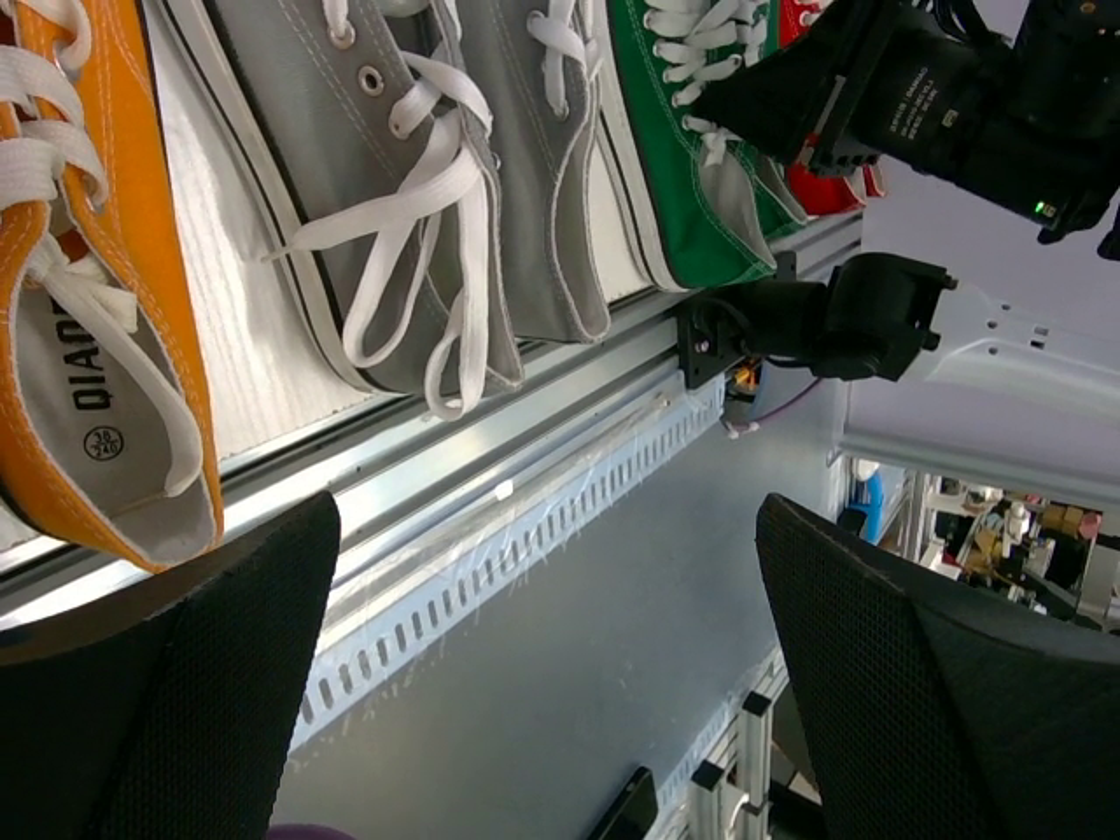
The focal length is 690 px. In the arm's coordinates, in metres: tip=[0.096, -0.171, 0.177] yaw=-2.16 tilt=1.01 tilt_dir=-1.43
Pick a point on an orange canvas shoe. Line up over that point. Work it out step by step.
Orange canvas shoe: at (107, 438)
Where the gripper would land: (200, 392)
Error right in the picture ≈ -0.038 m
Error up in the picture ≈ -0.004 m
Picture right, in the arm's axes = (cos(yaw), sin(yaw)) = (cos(-2.16), sin(-2.16)) = (-0.556, -0.831)
Picture up, in the arm's axes = (-sin(yaw), cos(yaw)) = (0.831, -0.556)
Move = error right × picture right + error up × picture up = -0.038 × (-0.556, -0.831) + (-0.004) × (0.831, -0.556) = (0.018, 0.034) m
Target = tip + move = (0.096, -0.171) + (0.018, 0.034) = (0.114, -0.137) m
Distance to move = √(0.018² + 0.034²) = 0.038 m
Lined up before the move (within 0.02 m)? 0.038 ≥ 0.02, so no
